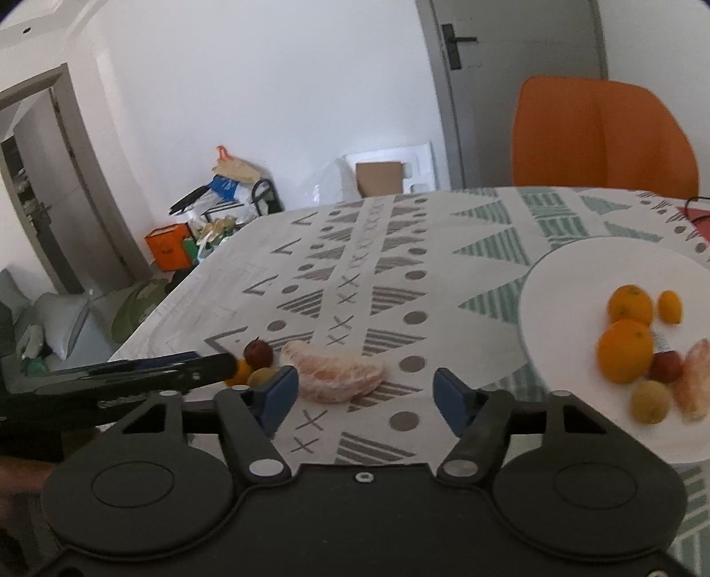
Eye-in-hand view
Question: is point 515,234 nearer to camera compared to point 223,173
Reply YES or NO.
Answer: YES

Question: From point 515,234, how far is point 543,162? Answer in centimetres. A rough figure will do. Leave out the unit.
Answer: 35

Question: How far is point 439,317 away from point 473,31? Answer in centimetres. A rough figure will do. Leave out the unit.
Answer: 153

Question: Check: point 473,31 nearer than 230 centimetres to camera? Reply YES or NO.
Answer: YES

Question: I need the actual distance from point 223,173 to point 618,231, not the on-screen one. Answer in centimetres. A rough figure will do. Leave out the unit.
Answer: 192

